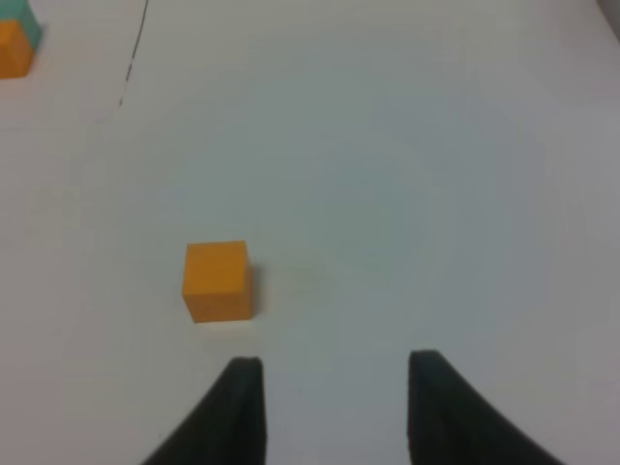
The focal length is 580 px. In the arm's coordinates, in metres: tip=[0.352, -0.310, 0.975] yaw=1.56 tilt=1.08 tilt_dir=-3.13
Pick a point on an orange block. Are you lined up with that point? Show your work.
Orange block: at (219, 280)
Spot straight below the gripper: below the picture
Error right in the picture ≈ -0.069 m
Error up in the picture ≈ 0.163 m
Picture right, in the arm's axes = (cos(yaw), sin(yaw)) = (cos(1.56), sin(1.56)) = (0.011, 1.000)
Picture up, in the arm's axes = (-sin(yaw), cos(yaw)) = (-1.000, 0.011)
Move = error right * picture right + error up * picture up = -0.069 * (0.011, 1.000) + 0.163 * (-1.000, 0.011) = (-0.164, -0.067) m
Goal = tip + move = (0.352, -0.310) + (-0.164, -0.067) = (0.188, -0.377) m
Distance to move = sqrt((-0.164)^2 + (-0.067)^2) = 0.177 m
Lined up (within 0.02 m)? 0.177 >= 0.02, so no
